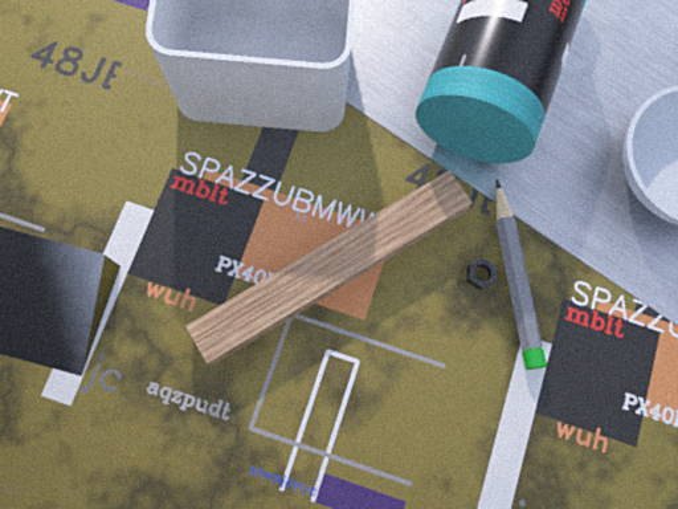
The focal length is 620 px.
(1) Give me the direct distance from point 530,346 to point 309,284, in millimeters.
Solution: 107
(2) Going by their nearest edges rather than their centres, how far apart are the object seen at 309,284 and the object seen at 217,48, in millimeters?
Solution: 53
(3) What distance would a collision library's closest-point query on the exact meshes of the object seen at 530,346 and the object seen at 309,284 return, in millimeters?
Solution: 14
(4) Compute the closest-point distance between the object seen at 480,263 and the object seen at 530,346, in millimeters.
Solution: 5
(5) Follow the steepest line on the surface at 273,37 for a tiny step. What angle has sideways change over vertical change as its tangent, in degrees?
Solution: 90
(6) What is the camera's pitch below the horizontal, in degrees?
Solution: 77
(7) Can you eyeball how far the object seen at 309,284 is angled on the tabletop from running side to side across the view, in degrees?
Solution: 32
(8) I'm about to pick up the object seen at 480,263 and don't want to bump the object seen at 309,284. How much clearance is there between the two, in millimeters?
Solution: 24
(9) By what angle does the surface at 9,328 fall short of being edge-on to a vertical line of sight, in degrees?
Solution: 66
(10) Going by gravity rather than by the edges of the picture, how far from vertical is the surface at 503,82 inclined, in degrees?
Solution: 85
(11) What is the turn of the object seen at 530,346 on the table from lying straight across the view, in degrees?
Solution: 82
